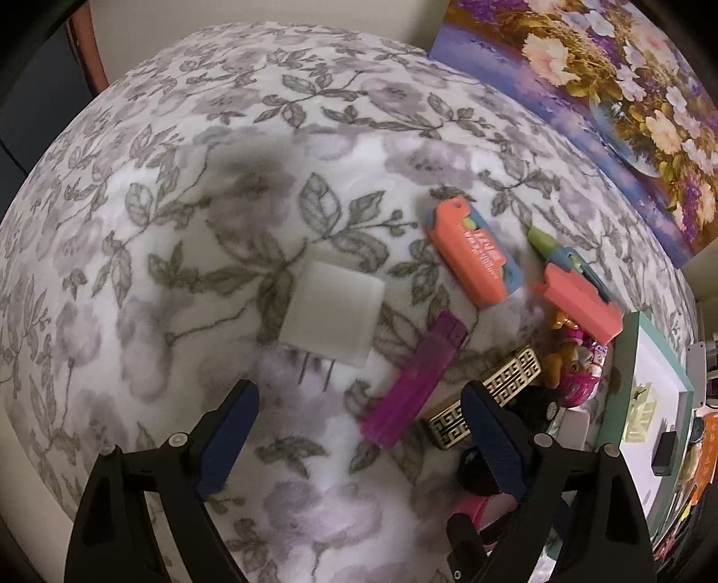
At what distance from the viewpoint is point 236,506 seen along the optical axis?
0.11 meters

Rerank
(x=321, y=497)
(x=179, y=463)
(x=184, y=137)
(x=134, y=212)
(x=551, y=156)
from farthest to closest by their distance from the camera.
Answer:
(x=551, y=156) > (x=184, y=137) > (x=134, y=212) > (x=321, y=497) > (x=179, y=463)

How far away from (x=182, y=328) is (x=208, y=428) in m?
0.08

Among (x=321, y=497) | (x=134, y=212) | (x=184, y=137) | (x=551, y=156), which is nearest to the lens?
(x=321, y=497)

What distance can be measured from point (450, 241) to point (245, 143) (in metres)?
0.16

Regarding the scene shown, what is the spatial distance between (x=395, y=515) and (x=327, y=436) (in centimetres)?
6.2

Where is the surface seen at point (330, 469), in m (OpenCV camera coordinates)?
(-0.014, 0.084, 0.125)

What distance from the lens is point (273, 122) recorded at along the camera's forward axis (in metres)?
0.18

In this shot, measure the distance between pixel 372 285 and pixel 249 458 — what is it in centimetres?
11.0

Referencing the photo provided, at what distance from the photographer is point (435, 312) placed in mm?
156

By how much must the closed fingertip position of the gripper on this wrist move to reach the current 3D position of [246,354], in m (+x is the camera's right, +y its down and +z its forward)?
(-0.059, -0.010, 0.005)

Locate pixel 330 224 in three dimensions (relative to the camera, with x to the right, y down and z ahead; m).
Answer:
(-0.016, -0.051, 0.163)

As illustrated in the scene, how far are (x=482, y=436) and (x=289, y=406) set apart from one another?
0.305ft

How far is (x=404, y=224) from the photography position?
0.17 meters

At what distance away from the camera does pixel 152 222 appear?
147mm

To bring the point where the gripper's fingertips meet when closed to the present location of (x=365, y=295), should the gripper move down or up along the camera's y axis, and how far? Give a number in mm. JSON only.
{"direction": "up", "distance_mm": 41}

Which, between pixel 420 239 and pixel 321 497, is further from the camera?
pixel 420 239

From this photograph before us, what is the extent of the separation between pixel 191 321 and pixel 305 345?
0.07 m

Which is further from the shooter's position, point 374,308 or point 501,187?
point 501,187

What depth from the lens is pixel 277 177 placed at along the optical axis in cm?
16.7

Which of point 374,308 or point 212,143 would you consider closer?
point 374,308

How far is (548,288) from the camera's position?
0.14 meters

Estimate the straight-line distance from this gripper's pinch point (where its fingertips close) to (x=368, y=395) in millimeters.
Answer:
15

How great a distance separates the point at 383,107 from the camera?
204 mm

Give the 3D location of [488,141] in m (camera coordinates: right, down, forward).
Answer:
(0.126, -0.161, 0.209)

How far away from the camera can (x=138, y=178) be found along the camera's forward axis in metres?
0.15

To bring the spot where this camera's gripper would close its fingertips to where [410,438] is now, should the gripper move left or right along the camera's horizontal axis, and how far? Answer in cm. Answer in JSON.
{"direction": "right", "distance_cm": 2.9}
